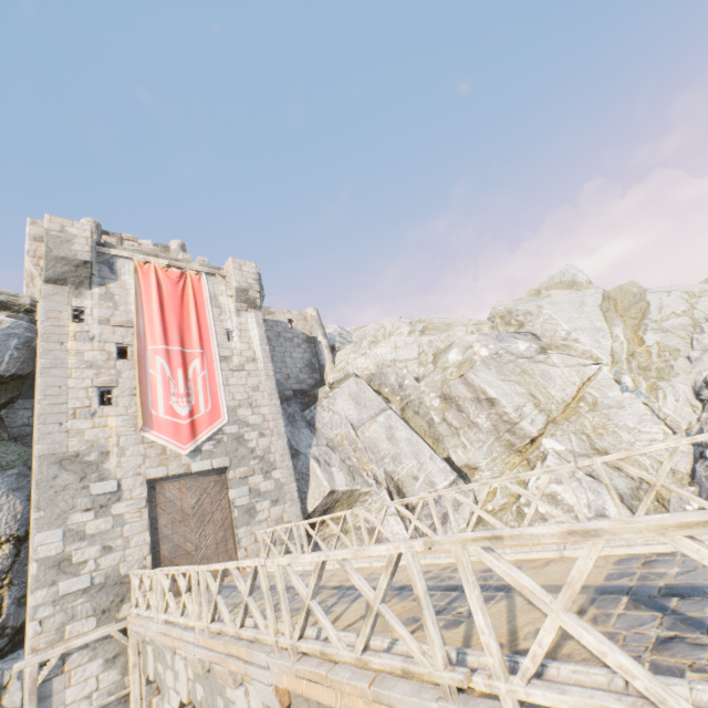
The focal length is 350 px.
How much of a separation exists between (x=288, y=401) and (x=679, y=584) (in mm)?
19438

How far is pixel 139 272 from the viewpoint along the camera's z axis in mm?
15734

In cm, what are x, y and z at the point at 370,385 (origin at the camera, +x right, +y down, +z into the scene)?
(107, 210, 2356)

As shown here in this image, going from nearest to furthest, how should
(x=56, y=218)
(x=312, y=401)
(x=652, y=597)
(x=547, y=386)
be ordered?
(x=652, y=597), (x=56, y=218), (x=547, y=386), (x=312, y=401)

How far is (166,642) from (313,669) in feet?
19.9

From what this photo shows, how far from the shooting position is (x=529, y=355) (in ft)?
69.0

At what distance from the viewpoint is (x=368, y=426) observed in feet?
66.7

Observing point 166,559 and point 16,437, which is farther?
point 16,437

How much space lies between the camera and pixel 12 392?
13.5m

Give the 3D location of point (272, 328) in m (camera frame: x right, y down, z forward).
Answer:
(-5.37, -1.72, 23.39)

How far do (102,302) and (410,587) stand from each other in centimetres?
1519

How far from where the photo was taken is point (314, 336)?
994 inches

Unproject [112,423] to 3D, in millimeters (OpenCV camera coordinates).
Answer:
(-8743, 2501, 12805)

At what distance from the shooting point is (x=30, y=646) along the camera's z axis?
9.46m

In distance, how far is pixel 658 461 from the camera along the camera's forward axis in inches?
613

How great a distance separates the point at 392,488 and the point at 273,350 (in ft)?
36.3

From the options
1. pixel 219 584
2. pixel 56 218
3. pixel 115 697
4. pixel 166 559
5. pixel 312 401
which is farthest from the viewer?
pixel 312 401

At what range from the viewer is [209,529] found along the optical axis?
1352 centimetres

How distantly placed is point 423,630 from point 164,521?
11.6m

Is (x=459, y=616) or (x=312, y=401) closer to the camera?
(x=459, y=616)

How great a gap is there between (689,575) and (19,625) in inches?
652

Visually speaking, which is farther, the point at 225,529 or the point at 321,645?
the point at 225,529

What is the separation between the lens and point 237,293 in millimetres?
18469
